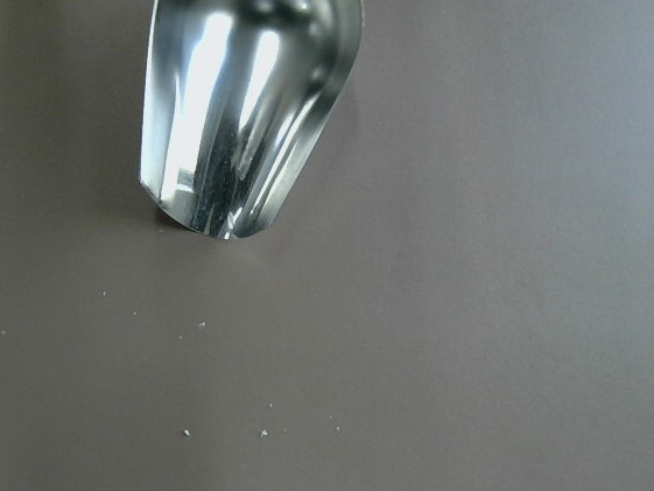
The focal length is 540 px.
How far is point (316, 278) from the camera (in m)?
0.285
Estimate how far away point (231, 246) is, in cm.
28.4
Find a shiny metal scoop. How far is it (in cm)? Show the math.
Location: (246, 75)
Endpoints: (145, 109), (325, 121)
Size in pixels = √((325 - 145)² + (121 - 109)²) = 180 px
True size ≈ 8.7 cm
Distance from the camera = focal length × true size / size in pixels = 540 × 8.7 / 180 = 26.1 cm
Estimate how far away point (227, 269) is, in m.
0.283
